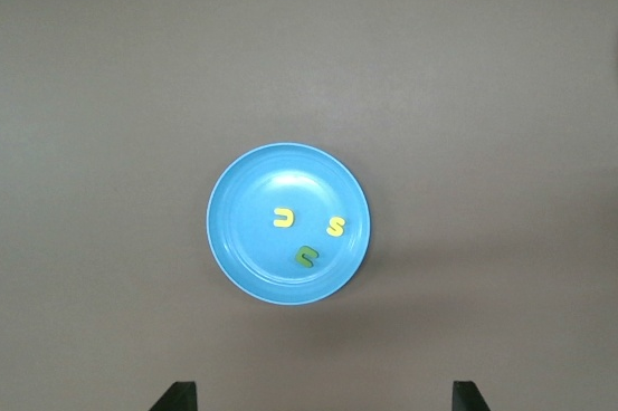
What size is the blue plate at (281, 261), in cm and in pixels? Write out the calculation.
Actual size: about 19.6 cm
Opposite edges: (207, 223), (369, 223)
Apparent size = 369 - 207 = 162 px
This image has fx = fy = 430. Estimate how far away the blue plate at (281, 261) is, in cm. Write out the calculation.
Distance = focal length * actual size / apparent size = 430 * 19.6 / 162 = 52.0 cm
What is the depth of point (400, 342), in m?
0.562
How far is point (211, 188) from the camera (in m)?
0.538
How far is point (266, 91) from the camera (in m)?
0.521
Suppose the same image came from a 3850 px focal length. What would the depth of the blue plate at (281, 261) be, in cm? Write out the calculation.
Distance = focal length * actual size / apparent size = 3850 * 19.6 / 162 = 465.8 cm
